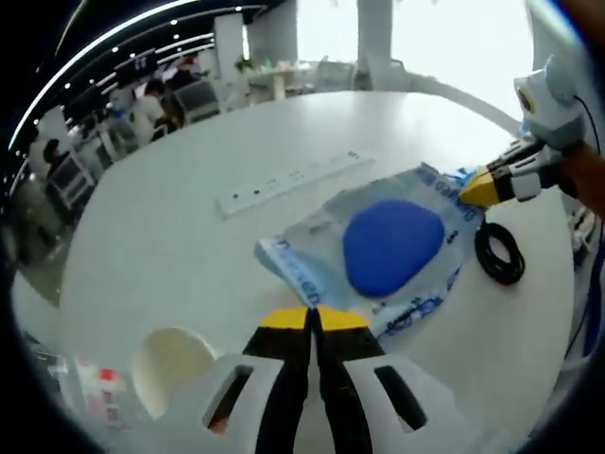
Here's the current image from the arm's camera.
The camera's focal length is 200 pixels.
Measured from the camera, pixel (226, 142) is 0.44 m away.
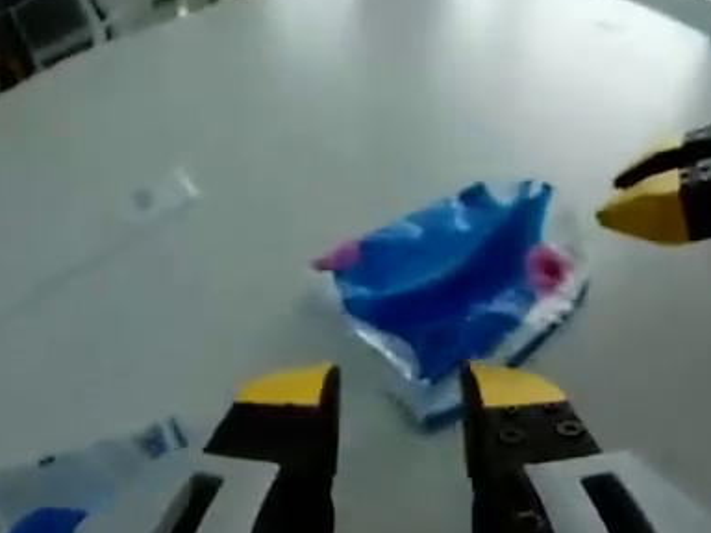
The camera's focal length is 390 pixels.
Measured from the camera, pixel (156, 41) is 0.52 m away.
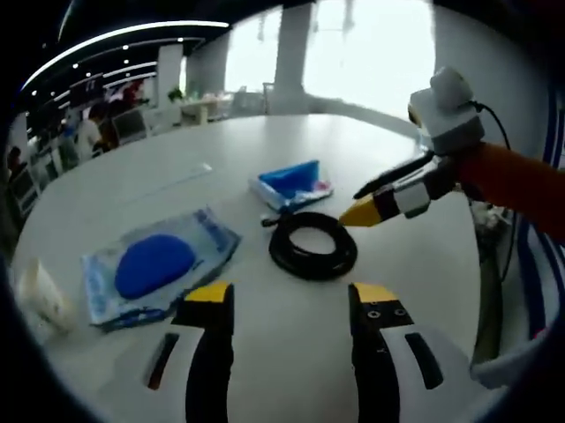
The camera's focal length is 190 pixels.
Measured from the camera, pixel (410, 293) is 0.18 m away.
